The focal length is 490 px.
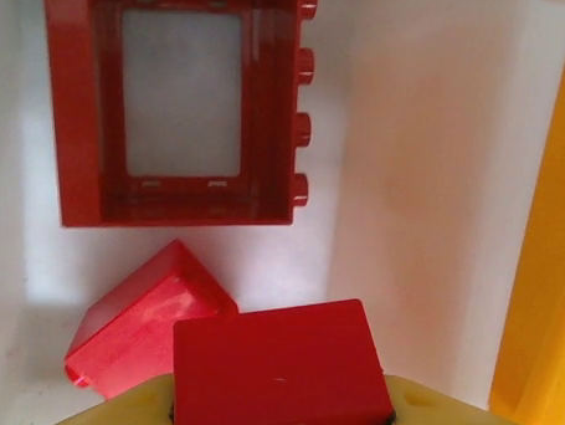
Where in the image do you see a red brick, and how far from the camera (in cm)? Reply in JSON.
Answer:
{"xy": [280, 377], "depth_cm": 7.3}

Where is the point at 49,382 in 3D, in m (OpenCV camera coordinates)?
(-0.079, 0.057, 0.159)

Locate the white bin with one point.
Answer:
(429,177)

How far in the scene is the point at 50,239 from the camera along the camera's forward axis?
14.8cm

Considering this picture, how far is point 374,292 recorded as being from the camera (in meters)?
0.174

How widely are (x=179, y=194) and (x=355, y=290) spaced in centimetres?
7.1

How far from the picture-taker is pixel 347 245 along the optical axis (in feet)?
0.550

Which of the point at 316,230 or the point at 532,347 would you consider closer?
the point at 532,347

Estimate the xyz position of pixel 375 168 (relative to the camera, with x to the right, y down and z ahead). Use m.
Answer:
(0.031, -0.015, 0.163)

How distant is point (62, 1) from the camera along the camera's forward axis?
105mm

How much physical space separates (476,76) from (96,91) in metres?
0.120

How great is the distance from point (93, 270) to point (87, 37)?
0.247 ft

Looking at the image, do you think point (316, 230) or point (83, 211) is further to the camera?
point (316, 230)

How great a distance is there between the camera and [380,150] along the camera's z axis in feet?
0.531

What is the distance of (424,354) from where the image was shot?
0.177 meters

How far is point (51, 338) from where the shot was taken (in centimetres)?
15.5

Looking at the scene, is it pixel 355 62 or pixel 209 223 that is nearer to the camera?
pixel 209 223

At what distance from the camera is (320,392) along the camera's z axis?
0.072 m

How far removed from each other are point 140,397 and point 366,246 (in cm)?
10.5
